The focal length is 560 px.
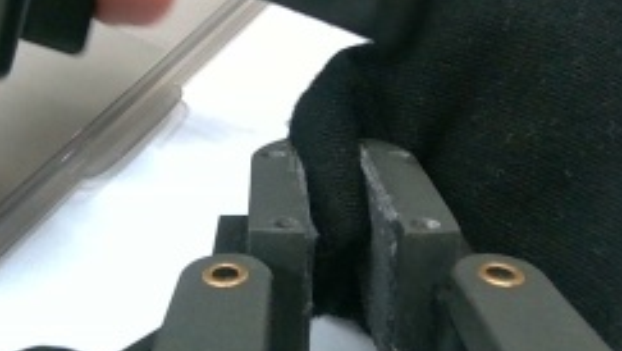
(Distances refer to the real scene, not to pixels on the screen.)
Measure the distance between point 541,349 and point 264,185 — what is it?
0.150 feet

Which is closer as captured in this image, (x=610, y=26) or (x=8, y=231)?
(x=610, y=26)

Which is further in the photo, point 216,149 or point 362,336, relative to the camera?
point 216,149

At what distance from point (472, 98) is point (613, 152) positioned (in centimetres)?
2.6

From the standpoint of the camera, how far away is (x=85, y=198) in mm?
163

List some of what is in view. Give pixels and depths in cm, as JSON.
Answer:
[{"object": "cloth", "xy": [564, 111], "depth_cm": 10.3}]

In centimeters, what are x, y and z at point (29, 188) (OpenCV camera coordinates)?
(-8.4, 0.4, 16.1)

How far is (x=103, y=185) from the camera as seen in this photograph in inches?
6.52

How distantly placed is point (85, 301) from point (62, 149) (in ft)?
0.18

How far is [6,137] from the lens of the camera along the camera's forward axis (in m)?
0.18

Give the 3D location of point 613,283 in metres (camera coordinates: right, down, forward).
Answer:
(0.049, 0.018, 0.094)

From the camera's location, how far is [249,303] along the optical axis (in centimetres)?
6.3

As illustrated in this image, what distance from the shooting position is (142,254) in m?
0.14

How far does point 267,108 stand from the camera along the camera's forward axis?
0.17 meters

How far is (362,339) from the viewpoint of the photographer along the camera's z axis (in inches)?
4.27

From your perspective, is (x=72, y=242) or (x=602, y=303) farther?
(x=72, y=242)

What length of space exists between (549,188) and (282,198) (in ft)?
0.17

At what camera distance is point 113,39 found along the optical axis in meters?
0.22
